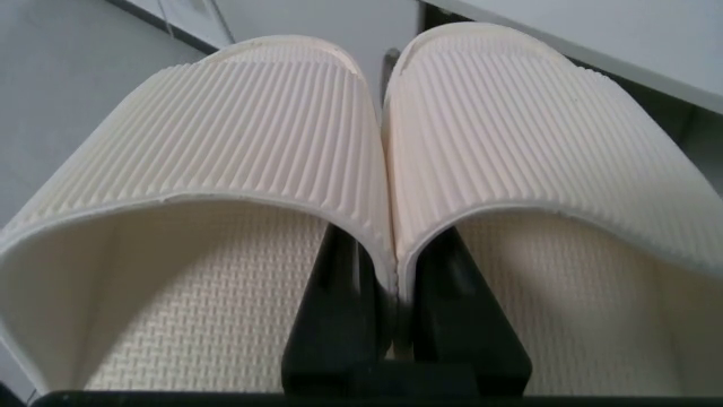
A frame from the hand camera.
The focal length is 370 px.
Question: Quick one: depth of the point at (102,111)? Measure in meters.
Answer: 1.27 m

